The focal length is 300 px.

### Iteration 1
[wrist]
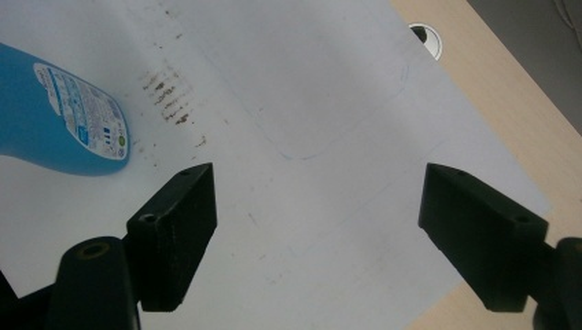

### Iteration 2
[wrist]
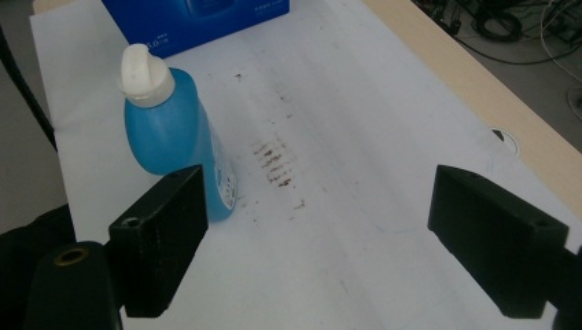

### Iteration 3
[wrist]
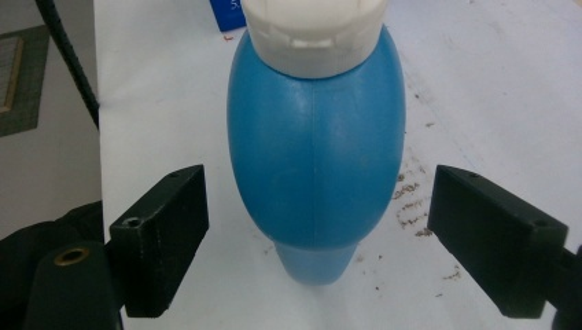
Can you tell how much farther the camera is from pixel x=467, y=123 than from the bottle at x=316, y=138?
19.8 centimetres
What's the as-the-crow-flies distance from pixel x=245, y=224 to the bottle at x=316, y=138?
18.8 centimetres
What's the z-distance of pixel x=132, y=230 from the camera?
6.4 centimetres
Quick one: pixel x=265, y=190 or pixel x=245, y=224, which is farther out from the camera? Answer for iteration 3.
pixel x=245, y=224
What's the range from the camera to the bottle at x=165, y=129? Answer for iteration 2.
19.9 centimetres
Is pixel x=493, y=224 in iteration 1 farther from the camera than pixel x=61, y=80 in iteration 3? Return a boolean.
false
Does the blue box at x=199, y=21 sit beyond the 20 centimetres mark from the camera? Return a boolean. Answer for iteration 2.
true
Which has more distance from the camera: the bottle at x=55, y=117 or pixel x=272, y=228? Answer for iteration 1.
pixel x=272, y=228
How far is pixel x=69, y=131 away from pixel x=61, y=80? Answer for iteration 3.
29.6 centimetres
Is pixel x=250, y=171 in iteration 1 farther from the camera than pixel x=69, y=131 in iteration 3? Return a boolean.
false
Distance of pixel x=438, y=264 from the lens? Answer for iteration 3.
21.0 centimetres
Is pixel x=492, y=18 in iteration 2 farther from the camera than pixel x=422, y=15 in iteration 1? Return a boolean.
true
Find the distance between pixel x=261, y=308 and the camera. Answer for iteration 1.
30.0 centimetres
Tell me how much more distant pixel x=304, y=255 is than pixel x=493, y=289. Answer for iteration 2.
24.2 centimetres
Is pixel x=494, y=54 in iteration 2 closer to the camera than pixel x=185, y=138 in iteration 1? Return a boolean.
false
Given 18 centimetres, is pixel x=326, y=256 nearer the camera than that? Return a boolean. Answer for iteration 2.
false
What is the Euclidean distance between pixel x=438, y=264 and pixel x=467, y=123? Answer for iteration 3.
12.6 centimetres
